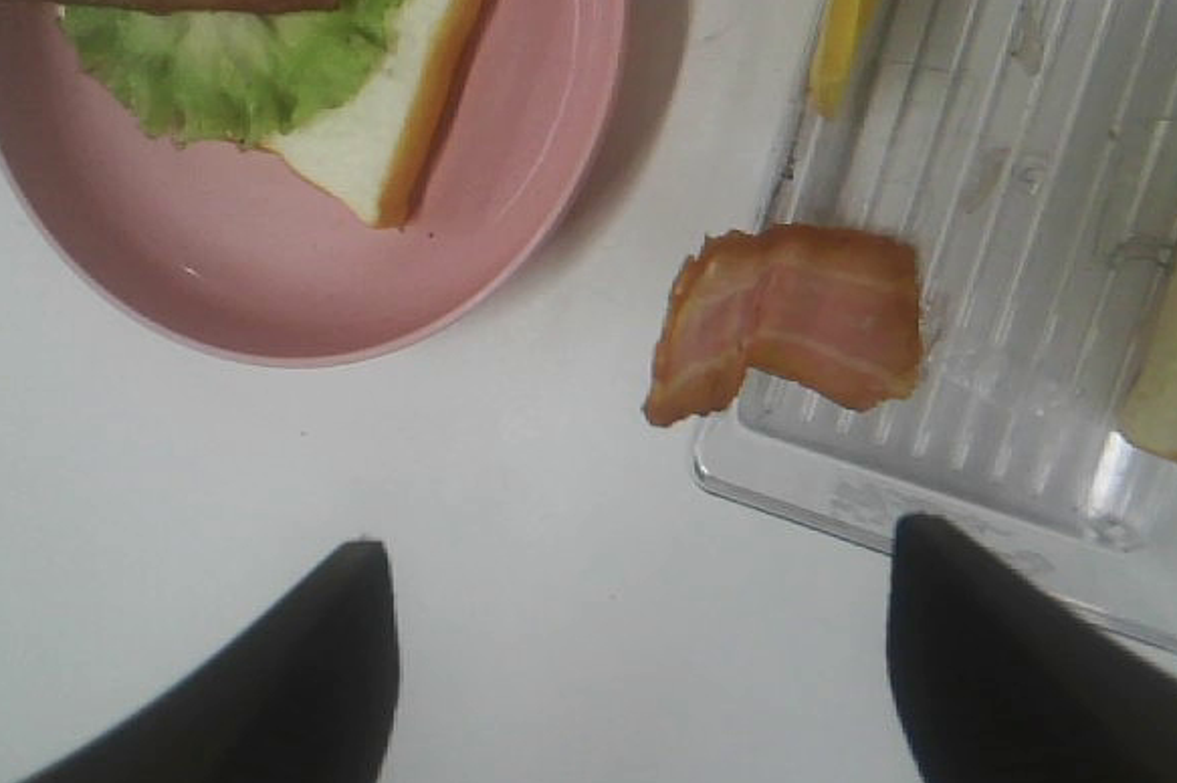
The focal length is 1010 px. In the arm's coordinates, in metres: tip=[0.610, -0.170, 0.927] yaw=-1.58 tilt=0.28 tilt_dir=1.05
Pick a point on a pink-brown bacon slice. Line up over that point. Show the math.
Pink-brown bacon slice: at (814, 305)
Going straight down, the gripper lands at: (738, 357)
Error right in the picture ≈ 0.015 m
Error up in the picture ≈ 0.003 m
Picture right, in the arm's axes = (cos(yaw), sin(yaw)) = (cos(-1.58), sin(-1.58)) = (-0.009, -1.000)
Picture up, in the arm's axes = (-sin(yaw), cos(yaw)) = (1.000, -0.009)
Move = error right · picture right + error up · picture up = 0.015 · (-0.009, -1.000) + 0.003 · (1.000, -0.009) = (0.003, -0.015) m
Goal = tip + move = (0.610, -0.170) + (0.003, -0.015) = (0.613, -0.185) m
Length of the move = √(0.003² + (-0.015)²) = 0.015 m
Already lined up (within 0.02 m)? 0.015 < 0.02, so yes
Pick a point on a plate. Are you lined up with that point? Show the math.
Plate: at (204, 239)
Going straight down, the gripper lands at: (738, 357)
Error right in the picture ≈ -0.178 m
Error up in the picture ≈ 0.013 m
Picture right, in the arm's axes = (cos(yaw), sin(yaw)) = (cos(-1.58), sin(-1.58)) = (-0.009, -1.000)
Picture up, in the arm's axes = (-sin(yaw), cos(yaw)) = (1.000, -0.009)
Move = error right · picture right + error up · picture up = -0.178 · (-0.009, -1.000) + 0.013 · (1.000, -0.009) = (0.015, 0.178) m
Goal = tip + move = (0.610, -0.170) + (0.015, 0.178) = (0.625, 0.008) m
Length of the move = √(0.015² + 0.178²) = 0.179 m
Lined up (within 0.02 m)? 0.179 ≥ 0.02, so no
